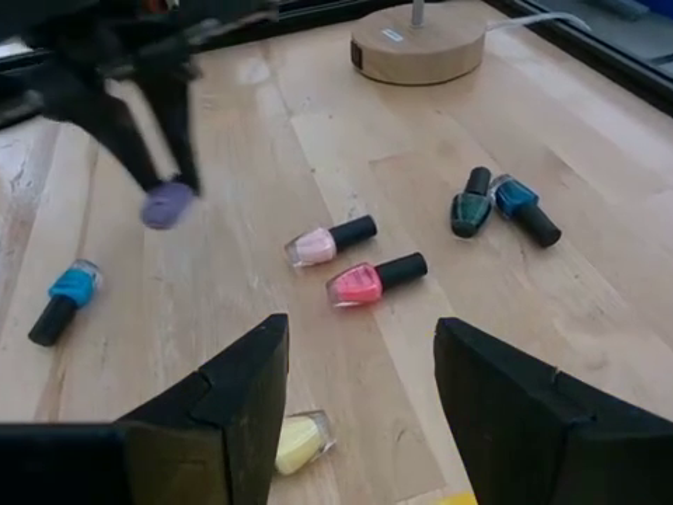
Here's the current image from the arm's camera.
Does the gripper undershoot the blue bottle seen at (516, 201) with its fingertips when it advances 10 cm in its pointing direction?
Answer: yes
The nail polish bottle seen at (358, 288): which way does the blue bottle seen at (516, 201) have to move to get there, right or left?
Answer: left
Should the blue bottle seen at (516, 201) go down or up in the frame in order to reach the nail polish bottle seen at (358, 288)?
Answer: down
